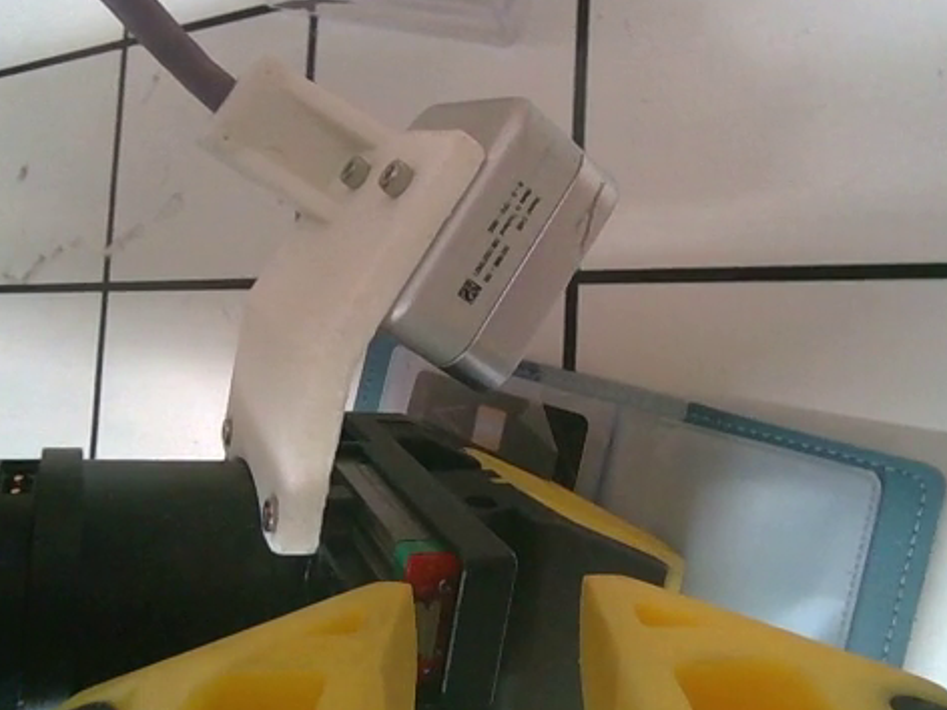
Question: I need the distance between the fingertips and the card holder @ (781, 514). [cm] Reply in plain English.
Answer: The straight-line distance between the gripper tips and the card holder @ (781, 514) is 11.9 cm.

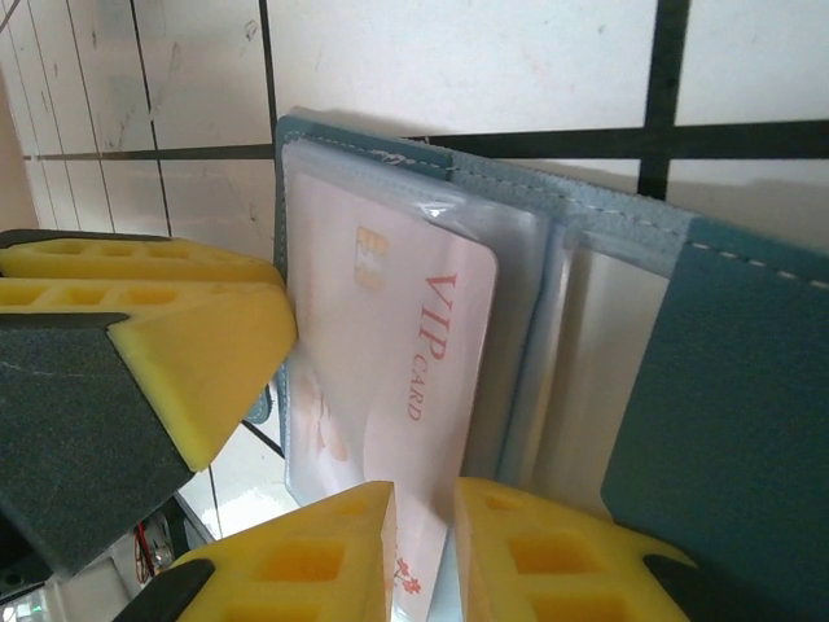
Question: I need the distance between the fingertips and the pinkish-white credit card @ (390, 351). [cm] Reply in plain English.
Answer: The straight-line distance between the gripper tips and the pinkish-white credit card @ (390, 351) is 2.9 cm.

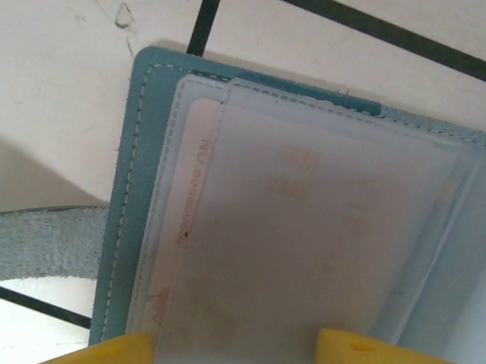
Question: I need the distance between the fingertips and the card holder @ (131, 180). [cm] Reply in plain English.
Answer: The straight-line distance between the gripper tips and the card holder @ (131, 180) is 5.1 cm.

